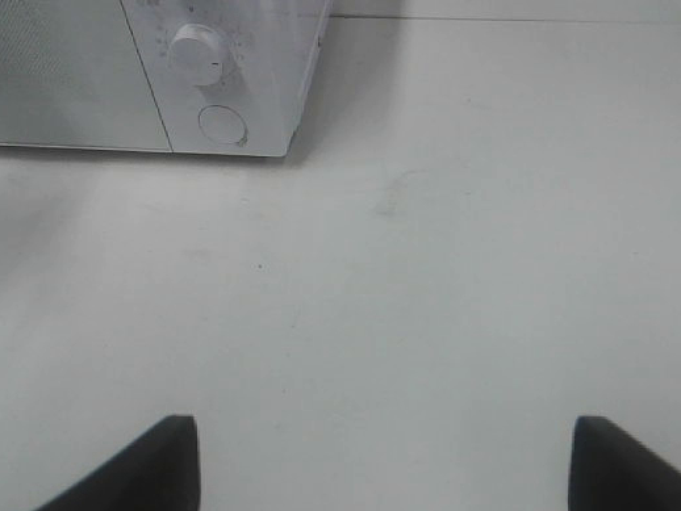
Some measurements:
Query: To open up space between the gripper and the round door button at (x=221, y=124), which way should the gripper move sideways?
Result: right
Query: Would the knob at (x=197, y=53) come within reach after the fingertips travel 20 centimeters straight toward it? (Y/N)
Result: N
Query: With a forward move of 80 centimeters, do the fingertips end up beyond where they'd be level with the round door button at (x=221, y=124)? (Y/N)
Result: Y
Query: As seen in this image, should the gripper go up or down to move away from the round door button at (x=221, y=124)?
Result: down
